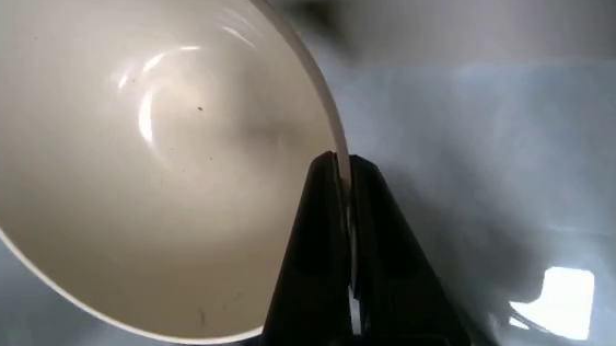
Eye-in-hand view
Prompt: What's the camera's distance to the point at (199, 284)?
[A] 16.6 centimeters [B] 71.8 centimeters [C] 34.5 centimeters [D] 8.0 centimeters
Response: [A] 16.6 centimeters

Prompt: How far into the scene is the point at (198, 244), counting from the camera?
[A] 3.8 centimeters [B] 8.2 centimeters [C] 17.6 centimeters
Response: [C] 17.6 centimeters

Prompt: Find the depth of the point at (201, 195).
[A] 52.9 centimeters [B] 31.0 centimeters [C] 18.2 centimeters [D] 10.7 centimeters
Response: [C] 18.2 centimeters

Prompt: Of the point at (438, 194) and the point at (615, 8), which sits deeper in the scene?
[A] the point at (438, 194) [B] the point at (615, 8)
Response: [A] the point at (438, 194)

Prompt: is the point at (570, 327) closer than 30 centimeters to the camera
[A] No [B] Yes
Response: [A] No

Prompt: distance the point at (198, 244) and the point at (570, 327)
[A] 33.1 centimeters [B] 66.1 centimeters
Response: [B] 66.1 centimeters

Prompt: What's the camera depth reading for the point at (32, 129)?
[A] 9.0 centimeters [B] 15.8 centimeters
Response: [B] 15.8 centimeters

